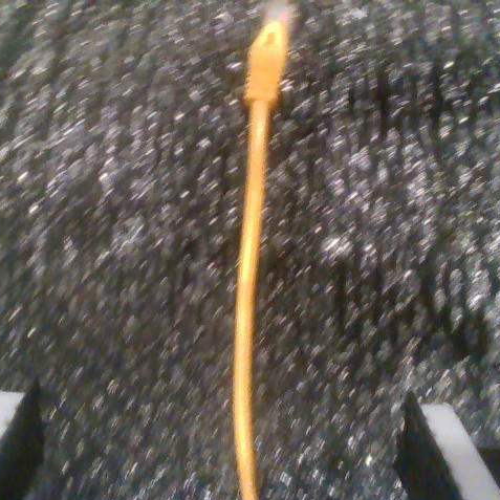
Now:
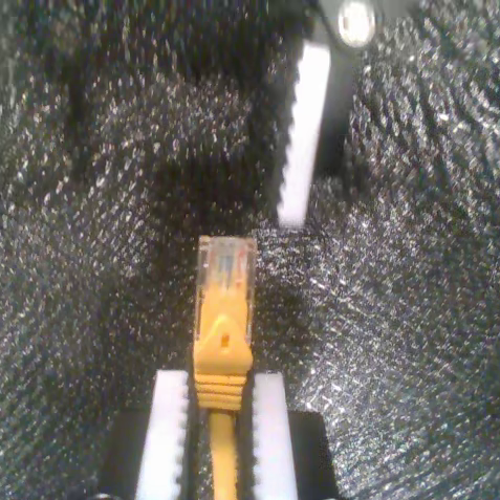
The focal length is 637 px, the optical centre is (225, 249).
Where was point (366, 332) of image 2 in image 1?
out of view
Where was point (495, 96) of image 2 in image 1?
out of view
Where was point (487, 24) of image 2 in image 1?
out of view
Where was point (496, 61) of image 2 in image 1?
out of view
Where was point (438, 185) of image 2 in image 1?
out of view
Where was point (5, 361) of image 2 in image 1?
out of view
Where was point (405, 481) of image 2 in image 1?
out of view
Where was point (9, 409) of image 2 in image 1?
out of view
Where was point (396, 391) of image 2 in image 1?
out of view
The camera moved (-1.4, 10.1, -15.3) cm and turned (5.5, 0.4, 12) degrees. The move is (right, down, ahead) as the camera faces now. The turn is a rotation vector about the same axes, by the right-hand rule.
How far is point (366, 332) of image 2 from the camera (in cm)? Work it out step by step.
Match in image 1: out of view, so can't triangulate
Depth by eye: about 38.0 cm
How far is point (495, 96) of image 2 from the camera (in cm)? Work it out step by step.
Match in image 1: out of view, so can't triangulate
Depth by eye: about 38.4 cm
